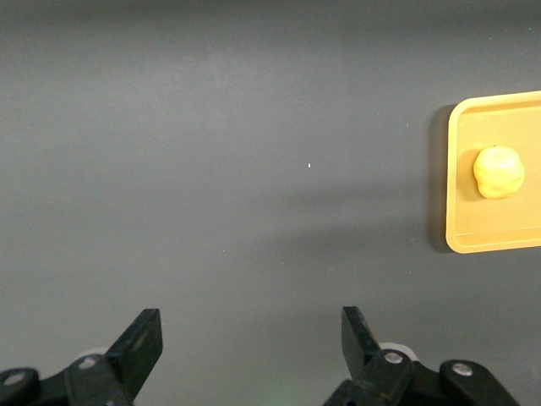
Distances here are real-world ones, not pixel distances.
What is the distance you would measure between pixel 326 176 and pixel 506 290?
0.414 meters

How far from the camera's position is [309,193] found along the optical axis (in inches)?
22.67

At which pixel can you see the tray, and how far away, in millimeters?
(461,239), 590 millimeters

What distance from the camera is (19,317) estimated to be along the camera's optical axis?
2.069 feet

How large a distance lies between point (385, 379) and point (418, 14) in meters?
0.580

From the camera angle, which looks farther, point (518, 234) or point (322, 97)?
point (518, 234)

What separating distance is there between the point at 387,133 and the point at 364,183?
9.2 centimetres

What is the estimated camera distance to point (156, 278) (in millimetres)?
612

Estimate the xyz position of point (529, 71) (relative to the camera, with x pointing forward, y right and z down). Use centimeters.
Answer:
(53.0, 41.8, -22.0)

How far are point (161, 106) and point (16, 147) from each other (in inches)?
10.42

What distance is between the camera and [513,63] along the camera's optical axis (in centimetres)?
52.7

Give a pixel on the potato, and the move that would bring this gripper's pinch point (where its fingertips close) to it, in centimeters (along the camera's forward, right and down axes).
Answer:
(498, 172), offset (35.5, 37.0, -11.7)

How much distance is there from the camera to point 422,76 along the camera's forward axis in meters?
0.532

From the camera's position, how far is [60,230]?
0.591m

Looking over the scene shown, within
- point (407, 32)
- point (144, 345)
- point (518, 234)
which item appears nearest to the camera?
point (144, 345)

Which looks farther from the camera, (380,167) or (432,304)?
(432,304)

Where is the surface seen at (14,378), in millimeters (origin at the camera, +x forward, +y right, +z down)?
(97, -76, 51)

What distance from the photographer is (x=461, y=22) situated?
1.686ft

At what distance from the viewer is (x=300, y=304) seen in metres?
0.624
